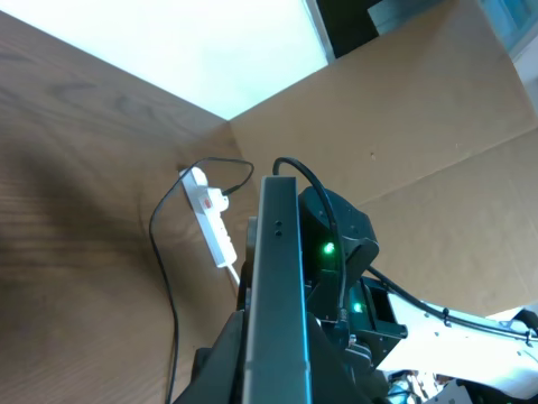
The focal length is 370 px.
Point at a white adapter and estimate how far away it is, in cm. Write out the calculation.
Position in the image: (209, 201)
Edge pixels: (195, 167), (234, 260)
Span in the image = √((234 - 195)² + (260 - 167)²) = 101 px
Actual span ≈ 20.3 cm
Distance from the camera = focal length · actual span / span in the image = 370 · 20.3 / 101 = 74.4 cm
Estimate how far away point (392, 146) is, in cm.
100.2
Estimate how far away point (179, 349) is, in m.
0.514
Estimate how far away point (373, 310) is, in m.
0.315
